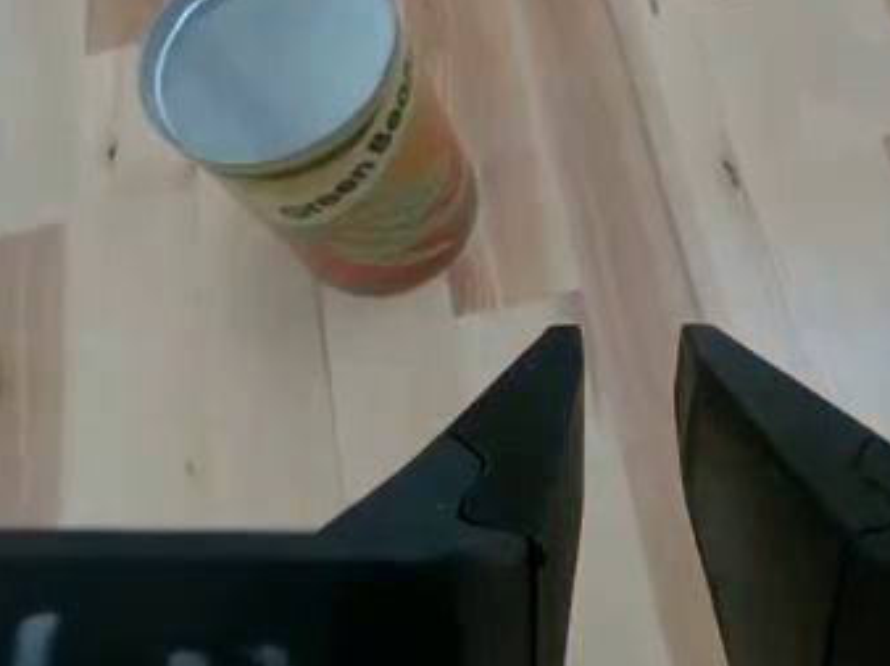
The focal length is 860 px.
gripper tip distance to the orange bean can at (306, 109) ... 0.126 meters
